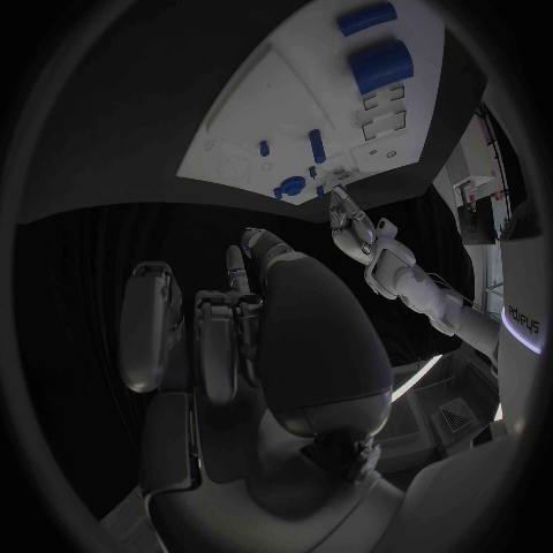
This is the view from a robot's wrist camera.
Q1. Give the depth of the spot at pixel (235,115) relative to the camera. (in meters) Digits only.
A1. 0.134

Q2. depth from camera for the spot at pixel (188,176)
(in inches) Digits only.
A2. 9.2

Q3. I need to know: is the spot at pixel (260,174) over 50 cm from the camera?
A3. no

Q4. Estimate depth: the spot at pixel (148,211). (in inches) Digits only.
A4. 25.4

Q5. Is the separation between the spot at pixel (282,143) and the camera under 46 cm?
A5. yes

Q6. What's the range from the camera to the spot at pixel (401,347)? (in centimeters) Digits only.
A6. 99.7

